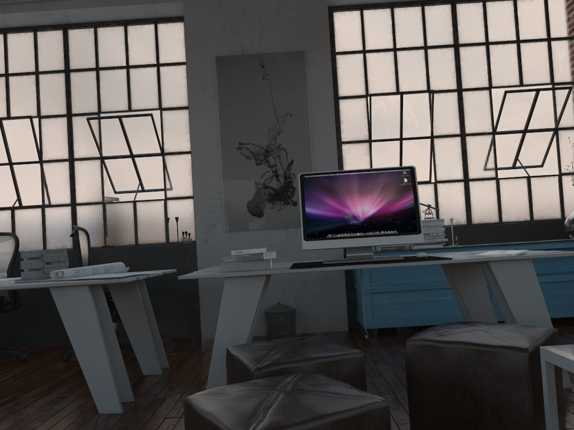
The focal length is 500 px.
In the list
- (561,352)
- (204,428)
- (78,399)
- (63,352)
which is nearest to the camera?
(204,428)

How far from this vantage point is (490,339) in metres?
1.83

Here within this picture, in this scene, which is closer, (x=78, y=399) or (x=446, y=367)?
(x=446, y=367)

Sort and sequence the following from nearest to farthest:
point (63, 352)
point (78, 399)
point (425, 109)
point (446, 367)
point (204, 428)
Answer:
point (204, 428) → point (446, 367) → point (78, 399) → point (63, 352) → point (425, 109)

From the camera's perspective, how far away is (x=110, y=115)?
2602 cm

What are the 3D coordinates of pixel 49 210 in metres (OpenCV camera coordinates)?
(-2.37, -0.19, 4.96)

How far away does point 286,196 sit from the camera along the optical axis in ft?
15.1

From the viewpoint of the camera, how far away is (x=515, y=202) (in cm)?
489

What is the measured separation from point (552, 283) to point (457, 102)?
196cm

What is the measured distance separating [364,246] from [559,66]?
3462 mm

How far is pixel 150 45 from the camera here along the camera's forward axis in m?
5.00

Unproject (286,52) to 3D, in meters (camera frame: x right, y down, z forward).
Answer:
(-0.01, -1.65, 4.63)

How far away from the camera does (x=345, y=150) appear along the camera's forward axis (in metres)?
4.94

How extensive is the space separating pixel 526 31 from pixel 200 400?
5.04 metres

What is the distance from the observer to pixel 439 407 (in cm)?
188

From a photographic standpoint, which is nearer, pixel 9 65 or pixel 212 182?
pixel 212 182

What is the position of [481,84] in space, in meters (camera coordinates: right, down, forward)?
(1.94, -1.43, 4.94)

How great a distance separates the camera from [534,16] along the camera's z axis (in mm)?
4950

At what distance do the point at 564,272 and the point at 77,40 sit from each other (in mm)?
5114

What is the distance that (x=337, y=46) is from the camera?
16.3 ft

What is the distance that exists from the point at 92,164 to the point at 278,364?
389 centimetres

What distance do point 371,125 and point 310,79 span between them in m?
0.77

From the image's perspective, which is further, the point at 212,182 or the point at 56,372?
the point at 212,182
